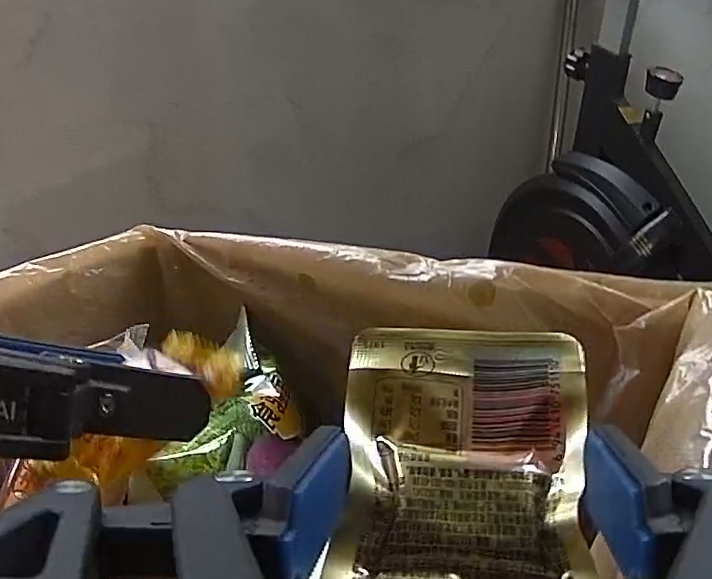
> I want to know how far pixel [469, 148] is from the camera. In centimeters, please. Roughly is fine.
144 centimeters.
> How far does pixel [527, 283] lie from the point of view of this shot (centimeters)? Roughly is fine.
28 centimeters.
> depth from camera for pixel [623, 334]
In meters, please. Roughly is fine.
0.26 meters.
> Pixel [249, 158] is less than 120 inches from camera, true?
Yes.
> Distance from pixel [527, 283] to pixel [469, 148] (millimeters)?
1205 millimeters.
